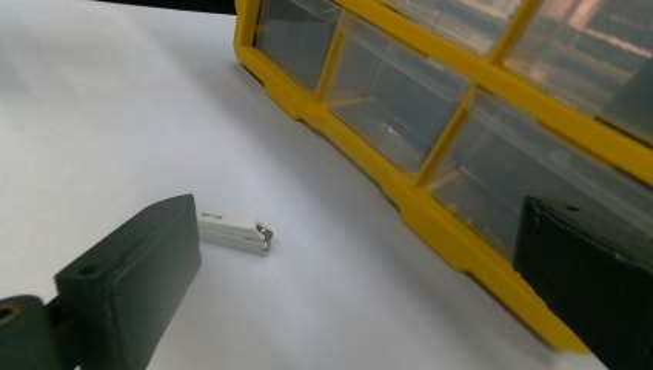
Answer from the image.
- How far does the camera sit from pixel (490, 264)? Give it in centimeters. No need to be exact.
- ~21 cm
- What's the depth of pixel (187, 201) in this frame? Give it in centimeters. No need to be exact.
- ~8 cm
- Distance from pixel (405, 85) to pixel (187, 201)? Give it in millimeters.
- ~197 mm
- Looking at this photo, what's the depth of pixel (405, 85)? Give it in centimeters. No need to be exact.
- ~24 cm
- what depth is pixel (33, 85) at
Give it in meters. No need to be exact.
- ~0.24 m
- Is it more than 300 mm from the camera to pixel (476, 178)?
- No
